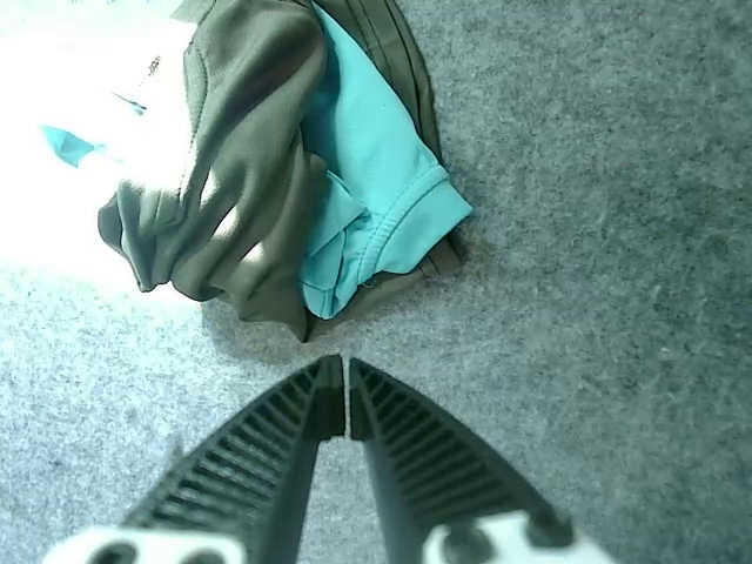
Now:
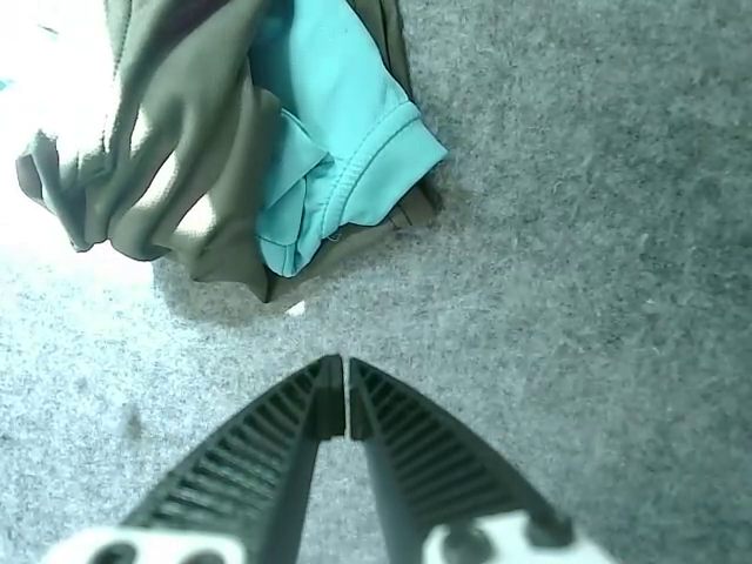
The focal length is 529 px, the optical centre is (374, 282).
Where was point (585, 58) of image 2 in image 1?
[598, 127]
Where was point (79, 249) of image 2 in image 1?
[144, 289]
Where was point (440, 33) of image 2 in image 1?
[466, 106]
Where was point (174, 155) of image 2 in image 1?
[235, 209]
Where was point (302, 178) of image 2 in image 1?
[342, 230]
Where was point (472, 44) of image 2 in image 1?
[496, 115]
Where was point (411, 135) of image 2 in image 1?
[440, 194]
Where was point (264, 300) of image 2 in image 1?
[303, 340]
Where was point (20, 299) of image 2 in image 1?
[82, 334]
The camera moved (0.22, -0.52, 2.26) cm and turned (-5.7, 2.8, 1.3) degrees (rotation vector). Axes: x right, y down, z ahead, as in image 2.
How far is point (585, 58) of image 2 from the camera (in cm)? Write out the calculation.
Match in image 1: (598, 127)
Lens distortion: small
Corrected for the turn = (598, 127) rotated by (5.7, -2.8, -1.3) degrees = (571, 67)
Shift in x = 571 − 585 = -14 px
Pixels from centre = 571 − 374 = 197 px
Depth = (focal length × move right − pixels from centre × move ahead) / shift = (529 × 0.22 − 197 × 2.26) / (-14) = (116.38 − 445.22) / (-14) = -328.84 / (-14) = 23.5 cm
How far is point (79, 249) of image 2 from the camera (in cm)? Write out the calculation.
Match in image 1: (144, 289)
Lens distortion: small
Corrected for the turn = (144, 289) rotated by (5.7, -2.8, -1.3) degrees = (111, 241)
Shift in x = 111 − 79 = 32 px
Pixels from centre = 111 − 374 = -263 px
Depth = (focal length × move right − pixels from centre × move ahead) / shift = (529 × 0.22 − (-263) × 2.26) / 32 = (116.38 − (-594.38)) / 32 = 710.76 / 32 = 22.2 cm
